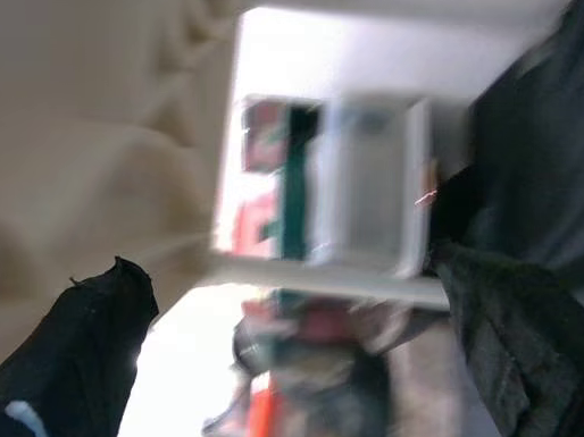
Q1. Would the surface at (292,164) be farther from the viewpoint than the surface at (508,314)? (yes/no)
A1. Yes.

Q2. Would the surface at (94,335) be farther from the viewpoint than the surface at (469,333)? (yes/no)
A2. No.

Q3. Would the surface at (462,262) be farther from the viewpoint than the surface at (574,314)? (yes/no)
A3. Yes.

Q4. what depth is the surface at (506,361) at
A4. I'd say 7.9 centimeters.

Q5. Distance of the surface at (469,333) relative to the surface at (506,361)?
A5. Roughly 1.4 centimeters.

